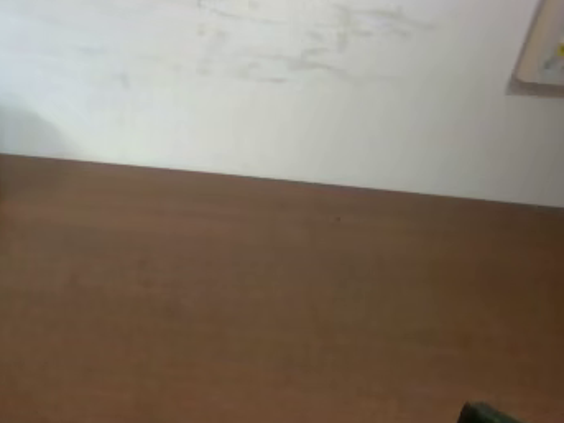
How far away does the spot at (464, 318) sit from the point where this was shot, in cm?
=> 45.5 cm
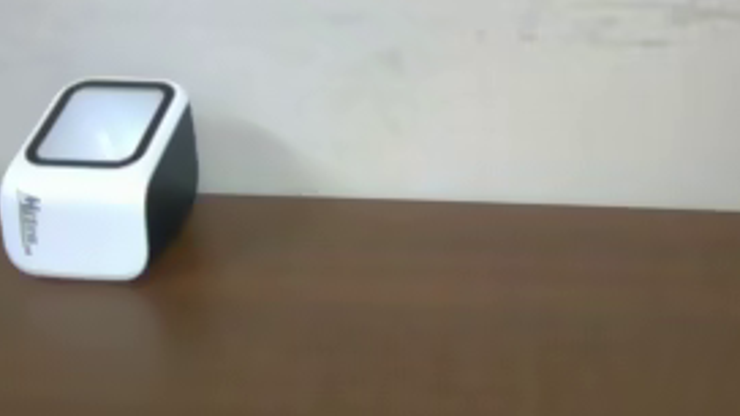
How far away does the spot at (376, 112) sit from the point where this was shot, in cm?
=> 62.8 cm
